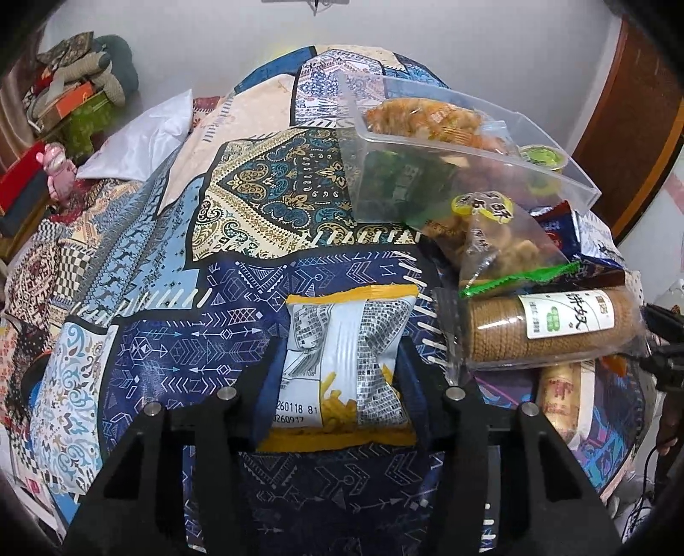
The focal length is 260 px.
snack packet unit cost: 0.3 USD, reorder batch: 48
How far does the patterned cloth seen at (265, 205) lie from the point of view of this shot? around 19.3 cm
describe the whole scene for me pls A black two-jaw gripper is over a table covered in a patchwork-print cloth, with a yellow and white snack packet between its jaws. More packaged snacks and a clear plastic bin sit to the right. Behind are a pale wall, a brown door on the right and a pile of assorted items on the left.
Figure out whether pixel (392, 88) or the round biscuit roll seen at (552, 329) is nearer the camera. the round biscuit roll seen at (552, 329)
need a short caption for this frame A gripper reaches over packaged snacks on a patchwork-patterned cloth.
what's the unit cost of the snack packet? 0.3 USD
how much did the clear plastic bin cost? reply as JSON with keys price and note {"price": null, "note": "can't tell the bin's cost from the photo"}
